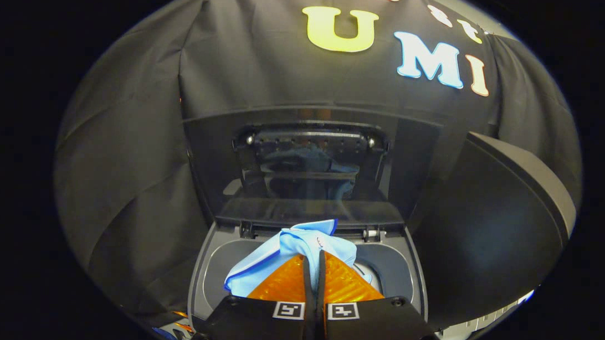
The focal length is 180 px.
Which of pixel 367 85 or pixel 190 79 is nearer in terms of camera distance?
pixel 190 79

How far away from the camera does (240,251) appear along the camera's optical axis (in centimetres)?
29.5

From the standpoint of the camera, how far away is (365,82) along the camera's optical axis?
2.066 ft

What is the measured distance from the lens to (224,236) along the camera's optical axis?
315 millimetres

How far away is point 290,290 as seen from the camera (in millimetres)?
79

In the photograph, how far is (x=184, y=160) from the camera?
1.889 ft

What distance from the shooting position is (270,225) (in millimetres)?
326

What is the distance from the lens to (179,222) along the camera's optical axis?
546 mm

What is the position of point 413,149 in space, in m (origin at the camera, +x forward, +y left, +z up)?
(0.229, -0.160, 0.037)

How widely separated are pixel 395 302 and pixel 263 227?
11.90 inches

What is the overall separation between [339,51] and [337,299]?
0.811 meters

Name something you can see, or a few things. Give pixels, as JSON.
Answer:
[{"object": "washing machine", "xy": [404, 263]}, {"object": "light blue cloth", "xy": [298, 248]}]

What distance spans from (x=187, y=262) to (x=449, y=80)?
1489 millimetres

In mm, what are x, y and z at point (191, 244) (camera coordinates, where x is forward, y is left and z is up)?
(587, 468, -335)

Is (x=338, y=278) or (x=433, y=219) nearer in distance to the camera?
(x=338, y=278)

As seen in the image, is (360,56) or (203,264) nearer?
(203,264)

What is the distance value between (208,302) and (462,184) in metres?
0.461

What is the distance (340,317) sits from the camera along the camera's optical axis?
0.161ft
